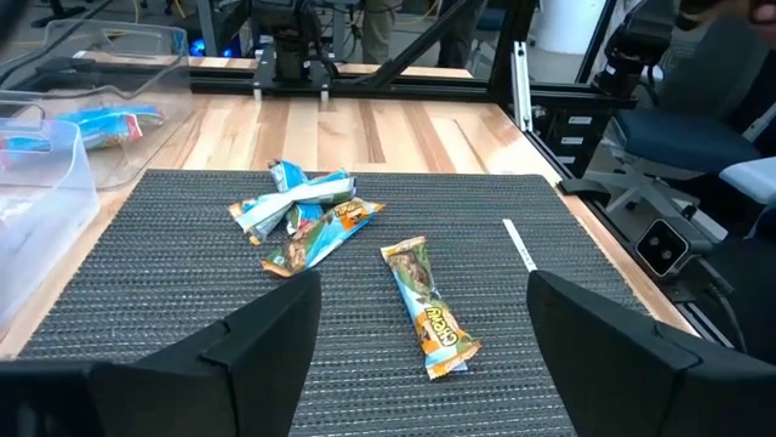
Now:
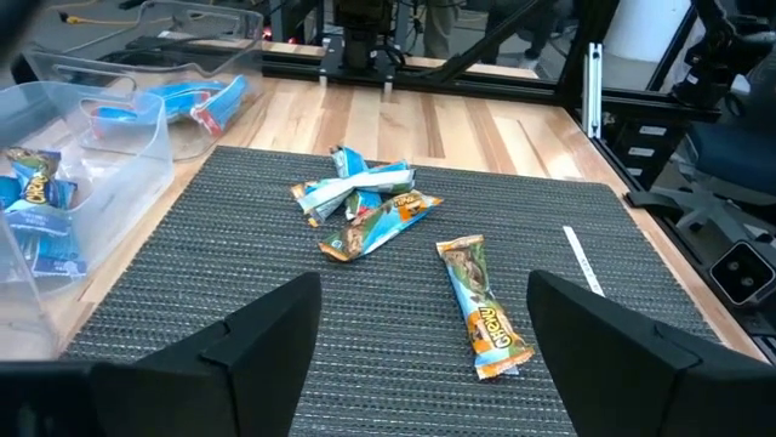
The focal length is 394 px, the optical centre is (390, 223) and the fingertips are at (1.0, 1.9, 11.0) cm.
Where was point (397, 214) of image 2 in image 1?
[339, 223]
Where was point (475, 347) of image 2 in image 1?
[424, 348]
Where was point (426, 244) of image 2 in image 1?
[371, 251]
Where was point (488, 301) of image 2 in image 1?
[433, 301]
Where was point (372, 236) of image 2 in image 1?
[316, 248]
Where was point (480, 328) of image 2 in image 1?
[427, 329]
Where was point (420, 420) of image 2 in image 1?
[374, 429]
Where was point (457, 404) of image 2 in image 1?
[411, 407]
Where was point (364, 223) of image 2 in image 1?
[306, 237]
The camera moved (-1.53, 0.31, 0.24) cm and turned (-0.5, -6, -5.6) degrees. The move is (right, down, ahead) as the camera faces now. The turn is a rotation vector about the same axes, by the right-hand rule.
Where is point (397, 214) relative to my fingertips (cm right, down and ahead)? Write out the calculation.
In image 1: (339, 223)
Lens distortion: small
With the camera's turn undone = (339, 223) rotated by (0.5, 6, 5.6) degrees = (381, 217)
Shift in x = 381 - 397 = -16 px
Pixels from centre = 381 - 390 = -9 px
Depth = (focal length * move right - pixels from centre * move ahead) / shift = (394 * (-1.53) - (-9) * 0.24) / (-16) = (-602.82 - (-2.16)) / (-16) = -600.66 / (-16) = 37.5 cm
Right of the camera = (x - centre x) * depth / focal length = (397 - 390) * 37.5 / 394 = 0.7 cm
Down from the camera = (y - centre y) * depth / focal length = (214 - 223) * 37.5 / 394 = -0.9 cm
From the fingertips = (right, down, depth) - fingertips = (0.7, -0.9, 37.5) - (1.0, 1.9, 11.0) = (-0.3, -2.8, 26.5) cm
If I closed now, would that point be between the fingertips? no
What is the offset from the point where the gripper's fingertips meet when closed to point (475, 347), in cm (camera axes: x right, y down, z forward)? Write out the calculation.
In image 1: (424, 348)
Lens distortion: small
With the camera's turn undone = (424, 348) rotated by (0.5, 6, 5.6) degrees = (453, 351)
Shift in x = 453 - 475 = -22 px
Pixels from centre = 453 - 390 = 63 px
Depth = (focal length * move right - pixels from centre * move ahead) / shift = (394 * (-1.53) - 63 * 0.24) / (-22) = (-602.82 - 15.12) / (-22) = -617.94 / (-22) = 28.1 cm
Right of the camera = (x - centre x) * depth / focal length = (475 - 390) * 28.1 / 394 = 6.1 cm
Down from the camera = (y - centre y) * depth / focal length = (347 - 223) * 28.1 / 394 = 8.8 cm
From the fingertips = (right, down, depth) - fingertips = (6.1, 8.8, 28.1) - (1.0, 1.9, 11.0) = (5.1, 6.9, 17.1) cm
If I closed now, would that point be between the fingertips? no
